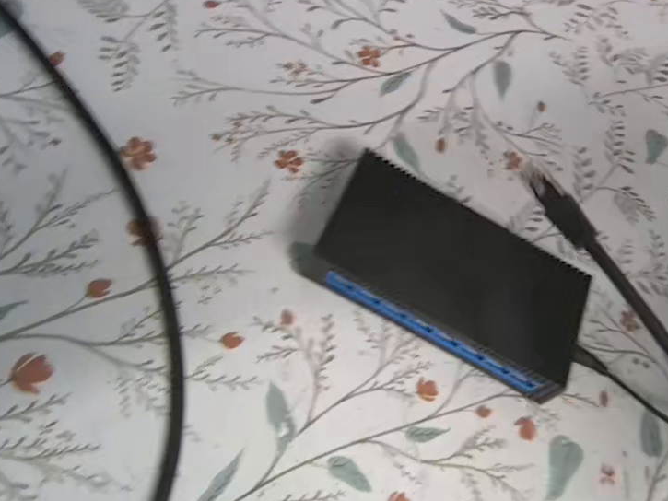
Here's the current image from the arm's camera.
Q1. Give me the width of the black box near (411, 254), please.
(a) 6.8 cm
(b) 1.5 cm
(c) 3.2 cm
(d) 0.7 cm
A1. a

